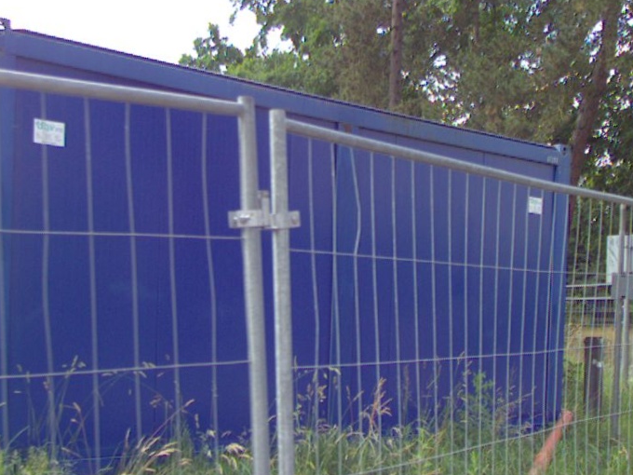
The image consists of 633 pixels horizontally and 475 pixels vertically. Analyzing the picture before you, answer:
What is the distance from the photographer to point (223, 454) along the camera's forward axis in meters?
6.12

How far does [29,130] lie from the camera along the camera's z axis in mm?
5801

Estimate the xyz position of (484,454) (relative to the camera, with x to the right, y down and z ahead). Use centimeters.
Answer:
(122, 153, 675)

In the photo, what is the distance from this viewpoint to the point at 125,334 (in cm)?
622

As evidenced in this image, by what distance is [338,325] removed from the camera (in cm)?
744

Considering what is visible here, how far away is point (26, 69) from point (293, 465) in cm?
487

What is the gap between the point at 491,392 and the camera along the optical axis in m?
7.51

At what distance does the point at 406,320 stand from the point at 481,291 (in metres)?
1.00

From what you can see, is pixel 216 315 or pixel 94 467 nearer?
pixel 94 467

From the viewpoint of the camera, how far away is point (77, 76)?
2009 millimetres

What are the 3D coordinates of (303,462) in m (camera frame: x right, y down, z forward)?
(-0.09, 1.47, 6.16)

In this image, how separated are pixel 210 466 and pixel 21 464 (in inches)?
61.6

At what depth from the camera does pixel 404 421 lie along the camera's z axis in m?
6.78

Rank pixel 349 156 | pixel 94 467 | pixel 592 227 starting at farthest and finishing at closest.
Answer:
pixel 592 227, pixel 349 156, pixel 94 467

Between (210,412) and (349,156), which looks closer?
(210,412)

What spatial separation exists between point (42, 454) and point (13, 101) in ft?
7.01

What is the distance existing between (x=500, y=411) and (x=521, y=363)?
2.96ft

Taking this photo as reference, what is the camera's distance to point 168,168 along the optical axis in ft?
21.3

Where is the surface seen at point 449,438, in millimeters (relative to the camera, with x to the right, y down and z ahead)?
(944, 1386, 6613)

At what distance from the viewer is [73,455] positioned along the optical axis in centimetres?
587

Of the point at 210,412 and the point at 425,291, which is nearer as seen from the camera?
the point at 210,412

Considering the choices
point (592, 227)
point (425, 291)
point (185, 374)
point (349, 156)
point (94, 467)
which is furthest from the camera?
point (592, 227)

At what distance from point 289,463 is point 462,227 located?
291 centimetres
